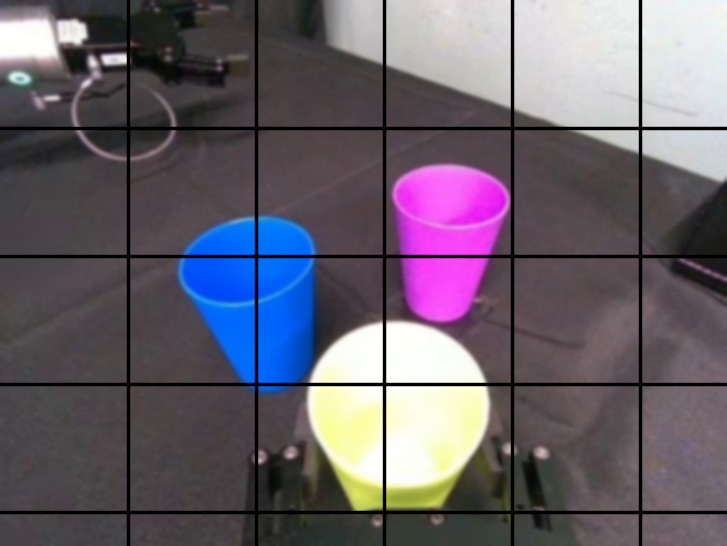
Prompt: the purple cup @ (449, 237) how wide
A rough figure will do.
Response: 5 cm

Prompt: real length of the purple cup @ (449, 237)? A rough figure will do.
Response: 9 cm

